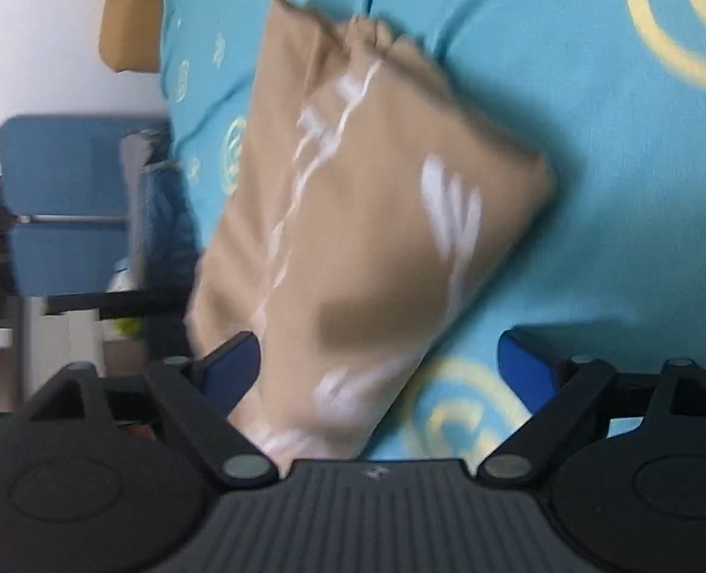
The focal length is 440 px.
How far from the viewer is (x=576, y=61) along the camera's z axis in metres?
0.122

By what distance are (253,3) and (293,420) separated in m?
0.380

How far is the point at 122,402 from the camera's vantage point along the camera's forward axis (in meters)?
0.083

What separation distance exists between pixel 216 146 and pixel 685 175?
459 mm

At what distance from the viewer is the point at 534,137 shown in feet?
0.463

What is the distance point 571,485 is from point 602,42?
5.24 inches

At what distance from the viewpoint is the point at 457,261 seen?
14.3cm

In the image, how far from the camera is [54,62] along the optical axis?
95.0 cm

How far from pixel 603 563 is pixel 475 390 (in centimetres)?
13.7

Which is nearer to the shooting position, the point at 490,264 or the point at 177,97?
the point at 490,264

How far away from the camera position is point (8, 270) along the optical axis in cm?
147.2

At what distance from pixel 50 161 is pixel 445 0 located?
1424mm

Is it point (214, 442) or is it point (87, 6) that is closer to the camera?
point (214, 442)

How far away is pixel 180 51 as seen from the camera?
667 mm

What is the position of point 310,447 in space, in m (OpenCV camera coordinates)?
(-0.020, 0.075, 0.197)

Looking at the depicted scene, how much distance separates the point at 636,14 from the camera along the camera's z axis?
100 mm

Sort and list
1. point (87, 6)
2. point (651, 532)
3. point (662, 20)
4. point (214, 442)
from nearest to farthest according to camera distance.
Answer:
point (651, 532)
point (214, 442)
point (662, 20)
point (87, 6)

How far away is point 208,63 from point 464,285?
50.6 centimetres

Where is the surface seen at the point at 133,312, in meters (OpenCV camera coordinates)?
(-0.476, 0.068, 0.889)

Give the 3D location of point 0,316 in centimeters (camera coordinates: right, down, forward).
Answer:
(-165.3, 20.7, 161.3)

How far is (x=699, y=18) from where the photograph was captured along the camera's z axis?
0.272ft

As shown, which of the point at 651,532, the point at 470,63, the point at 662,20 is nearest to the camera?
the point at 651,532

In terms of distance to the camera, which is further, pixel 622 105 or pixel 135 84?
pixel 135 84
